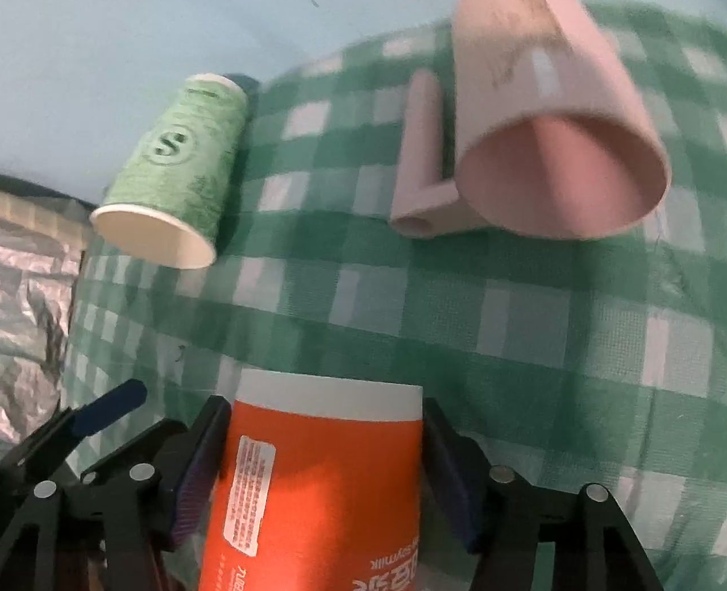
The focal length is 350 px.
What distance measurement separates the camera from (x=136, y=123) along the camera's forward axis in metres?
0.28

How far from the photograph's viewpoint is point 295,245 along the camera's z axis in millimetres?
185

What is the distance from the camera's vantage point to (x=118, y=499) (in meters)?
0.06

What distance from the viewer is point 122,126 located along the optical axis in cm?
28.5

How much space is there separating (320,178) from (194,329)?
0.12 m

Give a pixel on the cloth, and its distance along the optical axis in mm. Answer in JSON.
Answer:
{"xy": [532, 311], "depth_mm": 124}

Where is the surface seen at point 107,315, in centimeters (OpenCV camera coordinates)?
(-25.7, 1.7, 28.6)

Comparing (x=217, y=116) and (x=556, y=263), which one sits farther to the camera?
(x=217, y=116)

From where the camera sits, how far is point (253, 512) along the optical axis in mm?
75

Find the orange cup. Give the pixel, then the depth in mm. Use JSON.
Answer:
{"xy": [317, 523], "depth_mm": 73}

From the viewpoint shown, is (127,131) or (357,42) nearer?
(357,42)

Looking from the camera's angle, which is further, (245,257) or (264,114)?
(264,114)

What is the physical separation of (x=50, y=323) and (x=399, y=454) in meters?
0.65

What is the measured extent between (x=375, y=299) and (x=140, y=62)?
0.915 feet

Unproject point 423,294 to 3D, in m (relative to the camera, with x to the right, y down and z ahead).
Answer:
(0.025, -0.001, 0.146)

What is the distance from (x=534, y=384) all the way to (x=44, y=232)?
64.5 centimetres

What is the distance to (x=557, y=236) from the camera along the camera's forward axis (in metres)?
0.12

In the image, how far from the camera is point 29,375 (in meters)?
0.38

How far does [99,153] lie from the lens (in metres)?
0.33
